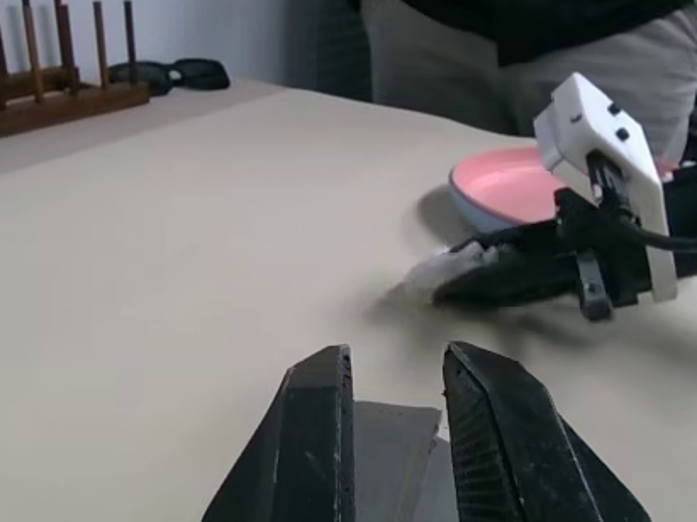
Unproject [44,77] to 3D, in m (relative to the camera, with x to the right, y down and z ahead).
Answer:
(-0.321, -0.195, 0.716)

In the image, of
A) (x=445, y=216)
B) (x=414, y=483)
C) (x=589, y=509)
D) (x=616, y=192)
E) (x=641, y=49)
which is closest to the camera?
(x=589, y=509)

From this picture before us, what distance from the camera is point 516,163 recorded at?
57.6 centimetres

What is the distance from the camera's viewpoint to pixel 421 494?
0.190m

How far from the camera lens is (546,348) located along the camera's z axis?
1.105ft

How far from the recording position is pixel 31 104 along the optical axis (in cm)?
60.8

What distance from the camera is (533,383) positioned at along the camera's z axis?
8.0cm

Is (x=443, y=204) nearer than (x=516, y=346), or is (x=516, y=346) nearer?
(x=516, y=346)

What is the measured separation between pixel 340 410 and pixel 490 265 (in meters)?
0.279

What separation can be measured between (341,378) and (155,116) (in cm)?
65.0

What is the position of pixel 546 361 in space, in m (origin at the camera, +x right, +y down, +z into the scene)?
(0.097, 0.050, 0.326)

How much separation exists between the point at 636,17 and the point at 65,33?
2.118ft

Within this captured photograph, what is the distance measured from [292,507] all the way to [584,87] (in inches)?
11.14

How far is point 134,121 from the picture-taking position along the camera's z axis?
659mm

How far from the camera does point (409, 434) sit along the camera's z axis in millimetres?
209

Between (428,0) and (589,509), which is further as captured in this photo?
(428,0)

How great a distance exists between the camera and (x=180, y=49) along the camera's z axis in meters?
0.925

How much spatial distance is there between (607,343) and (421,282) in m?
0.101

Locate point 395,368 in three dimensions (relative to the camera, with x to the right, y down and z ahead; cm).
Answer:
(2.2, 5.1, 31.0)

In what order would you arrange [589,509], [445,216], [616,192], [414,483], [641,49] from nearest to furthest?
[589,509]
[414,483]
[616,192]
[445,216]
[641,49]

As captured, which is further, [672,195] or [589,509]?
[672,195]

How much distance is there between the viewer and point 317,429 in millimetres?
73

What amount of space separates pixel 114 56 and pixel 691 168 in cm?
69.7
